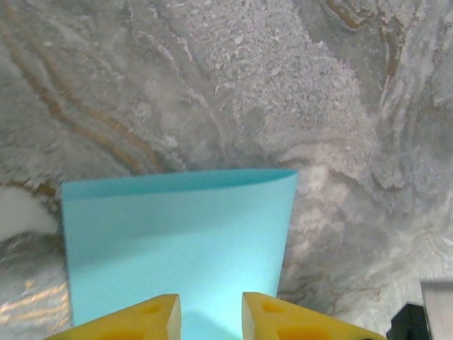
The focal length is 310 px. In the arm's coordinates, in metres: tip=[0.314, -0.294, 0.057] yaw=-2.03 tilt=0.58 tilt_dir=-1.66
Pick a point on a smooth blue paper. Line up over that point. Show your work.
Smooth blue paper: pixel (199, 235)
Where the gripper would land: (159, 261)
Error right in the image ≈ 0.017 m
Error up in the image ≈ 0.008 m
Image right, in the arm's axes = (cos(yaw), sin(yaw)) = (cos(-2.03), sin(-2.03)) = (-0.443, -0.896)
Image up, in the arm's axes = (-sin(yaw), cos(yaw)) = (0.896, -0.443)
Move = error right × image right + error up × image up = 0.017 × (-0.443, -0.896) + 0.008 × (0.896, -0.443) = (0.000, -0.019) m
Goal = tip + move = (0.314, -0.294) + (0.000, -0.019) = (0.314, -0.313) m
Length of the move = √(0.000² + (-0.019)²) = 0.019 m
Lined up to begin with (within 0.02 m)? 0.019 < 0.02, so yes
